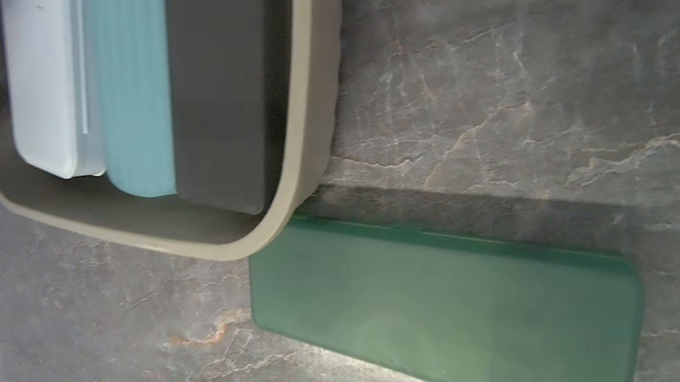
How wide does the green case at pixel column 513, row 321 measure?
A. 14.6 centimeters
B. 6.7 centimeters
B.
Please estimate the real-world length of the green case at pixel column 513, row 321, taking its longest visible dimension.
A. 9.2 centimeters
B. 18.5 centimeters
B.
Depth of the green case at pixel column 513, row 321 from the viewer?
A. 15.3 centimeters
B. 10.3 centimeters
A.
